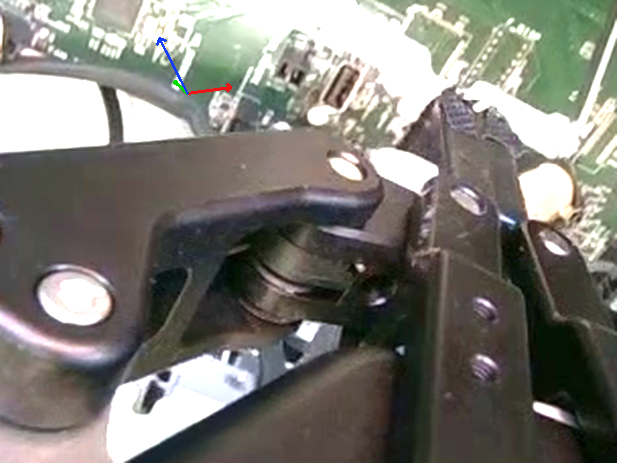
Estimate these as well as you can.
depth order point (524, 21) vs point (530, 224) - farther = point (524, 21)
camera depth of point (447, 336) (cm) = 8.3
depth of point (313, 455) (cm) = 7.2
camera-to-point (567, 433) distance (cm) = 8.9
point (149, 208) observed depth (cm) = 8.8
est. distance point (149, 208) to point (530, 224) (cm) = 7.1
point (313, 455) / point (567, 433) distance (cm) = 3.4
